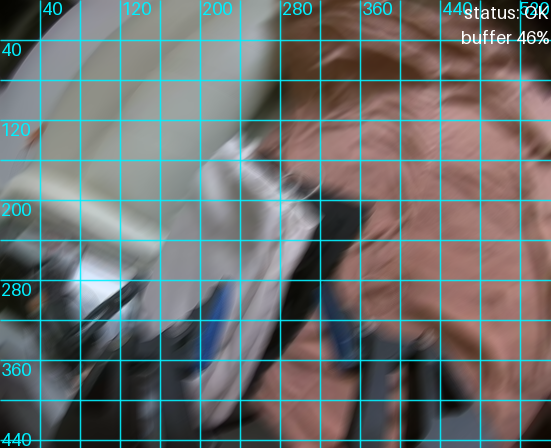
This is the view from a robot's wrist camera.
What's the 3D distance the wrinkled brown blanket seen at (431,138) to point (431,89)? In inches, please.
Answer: 7 inches.
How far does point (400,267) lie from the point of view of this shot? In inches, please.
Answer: 10 inches.
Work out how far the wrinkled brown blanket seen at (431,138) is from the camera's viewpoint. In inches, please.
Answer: 12 inches.
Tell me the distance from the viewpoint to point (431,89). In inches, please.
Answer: 13 inches.
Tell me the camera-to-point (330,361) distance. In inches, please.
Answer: 10 inches.
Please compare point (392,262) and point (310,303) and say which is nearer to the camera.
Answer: Point (392,262).
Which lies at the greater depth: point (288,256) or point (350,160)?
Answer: Point (350,160).
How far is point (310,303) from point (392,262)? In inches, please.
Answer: 6 inches.
